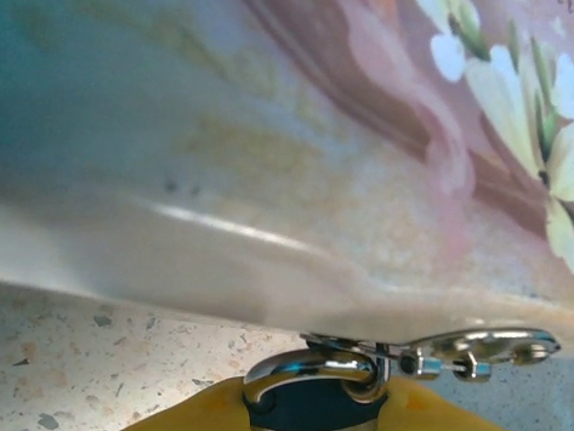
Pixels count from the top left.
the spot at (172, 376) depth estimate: 13.3 cm.
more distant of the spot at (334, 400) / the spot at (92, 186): The spot at (334, 400).
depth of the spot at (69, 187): 3.5 cm.
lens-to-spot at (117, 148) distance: 3.6 cm.
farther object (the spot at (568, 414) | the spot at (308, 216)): The spot at (568, 414).
